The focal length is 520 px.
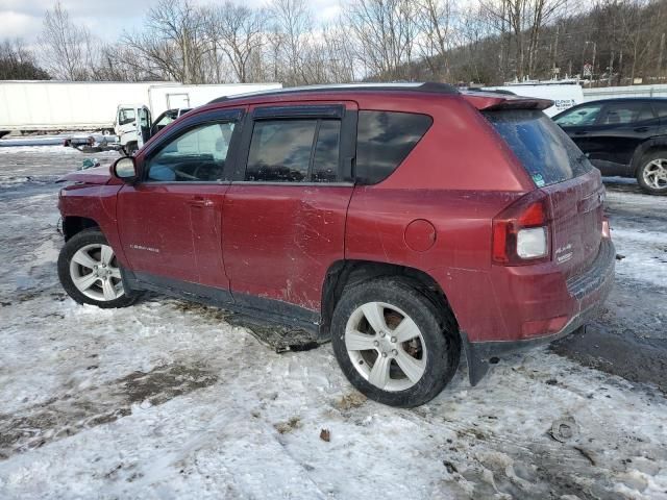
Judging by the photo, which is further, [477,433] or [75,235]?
[75,235]

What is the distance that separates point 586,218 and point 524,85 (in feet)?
54.0

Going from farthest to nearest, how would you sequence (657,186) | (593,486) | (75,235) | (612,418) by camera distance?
(657,186), (75,235), (612,418), (593,486)

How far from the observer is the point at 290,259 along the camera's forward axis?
3.35m

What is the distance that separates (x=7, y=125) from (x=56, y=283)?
110 ft

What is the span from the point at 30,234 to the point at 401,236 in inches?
284

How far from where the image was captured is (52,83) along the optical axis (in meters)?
32.9

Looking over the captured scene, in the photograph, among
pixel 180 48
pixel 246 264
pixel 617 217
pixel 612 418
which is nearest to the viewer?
pixel 612 418

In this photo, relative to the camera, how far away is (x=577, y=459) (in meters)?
2.63

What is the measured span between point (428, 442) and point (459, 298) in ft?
2.59

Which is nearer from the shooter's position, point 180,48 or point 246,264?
point 246,264

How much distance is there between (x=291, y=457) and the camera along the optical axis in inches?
106

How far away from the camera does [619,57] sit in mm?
47094

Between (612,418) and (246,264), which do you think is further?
(246,264)

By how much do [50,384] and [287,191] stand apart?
2030 mm

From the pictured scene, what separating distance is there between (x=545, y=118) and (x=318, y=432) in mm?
2423

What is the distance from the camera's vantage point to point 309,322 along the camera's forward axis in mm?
3416

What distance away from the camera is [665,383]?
10.9 feet

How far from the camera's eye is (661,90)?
898 inches

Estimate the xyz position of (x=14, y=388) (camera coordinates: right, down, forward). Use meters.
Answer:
(-2.10, 0.91, 3.43)

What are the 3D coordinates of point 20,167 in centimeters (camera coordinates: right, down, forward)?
(-1144, -303, 1909)

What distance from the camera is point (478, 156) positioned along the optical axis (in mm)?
2748

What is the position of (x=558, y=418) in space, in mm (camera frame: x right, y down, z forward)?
(1280, 959, 2979)
